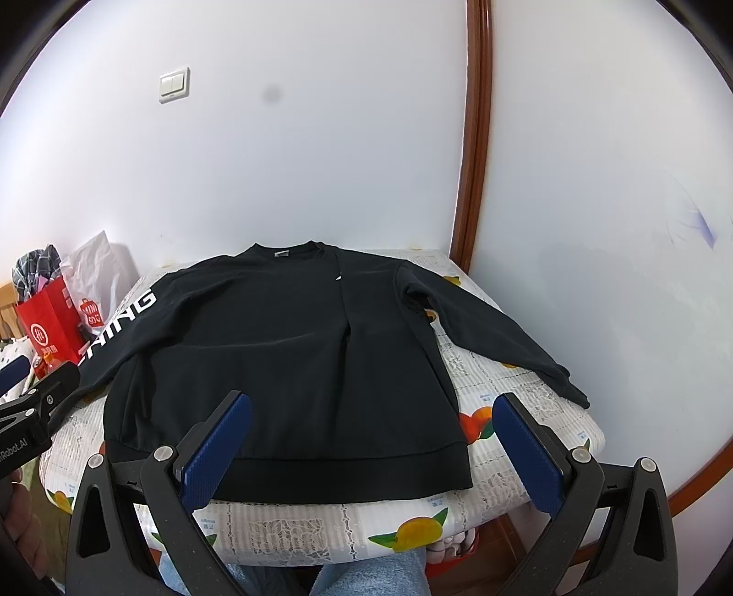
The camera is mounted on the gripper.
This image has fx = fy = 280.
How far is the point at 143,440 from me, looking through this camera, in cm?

Maybe 25 centimeters.

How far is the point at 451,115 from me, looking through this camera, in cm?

Maybe 61 centimeters.

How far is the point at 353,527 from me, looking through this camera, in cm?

Maybe 22 centimeters.

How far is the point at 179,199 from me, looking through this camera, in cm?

Maybe 59 centimeters.

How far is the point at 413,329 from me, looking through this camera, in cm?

Maybe 48 centimeters.

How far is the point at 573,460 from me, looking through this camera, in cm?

Maybe 6 centimeters.

